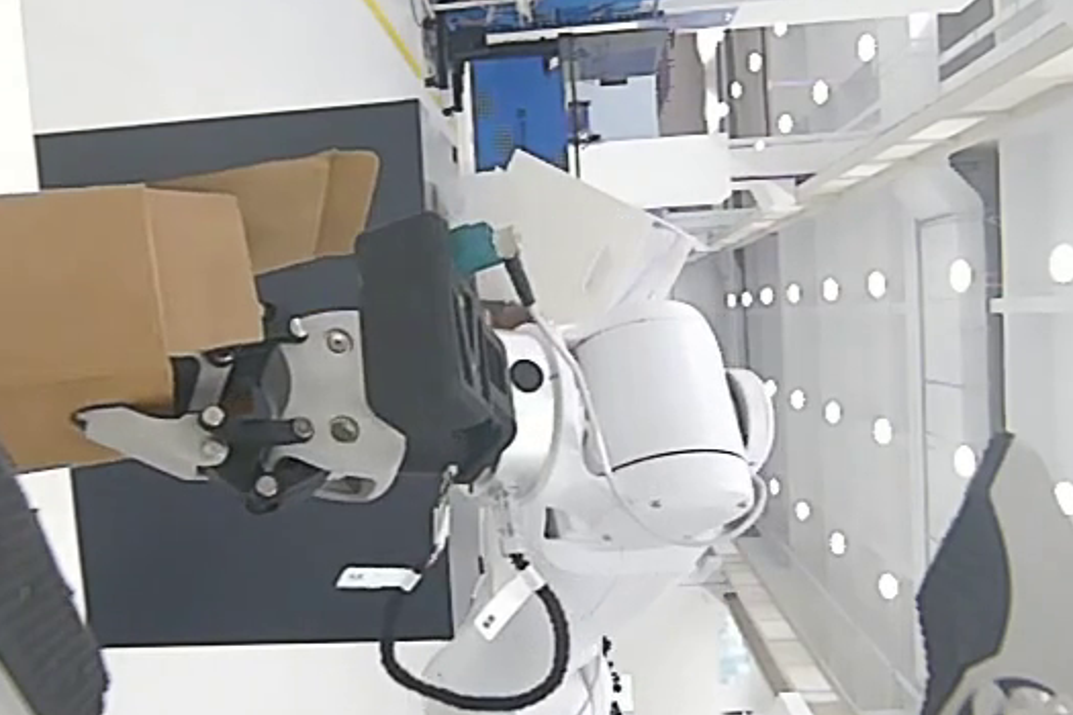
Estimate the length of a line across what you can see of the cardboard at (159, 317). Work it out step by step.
True size ≈ 8.7 cm
Opposite edges: (143, 185), (170, 408)
Size in the image = √((170 − 143)² + (408 − 185)²) = 225 px
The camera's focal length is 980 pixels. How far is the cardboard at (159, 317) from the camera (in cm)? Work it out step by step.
Depth = focal length × true size ÷ size in the image = 980 × 8.7 ÷ 225 = 37.9 cm
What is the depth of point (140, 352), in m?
0.352
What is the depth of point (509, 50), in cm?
634.6
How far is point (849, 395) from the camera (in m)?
7.276
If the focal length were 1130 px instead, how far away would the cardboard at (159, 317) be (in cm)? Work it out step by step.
Depth = focal length × true size ÷ size in the image = 1130 × 8.7 ÷ 225 = 43.7 cm
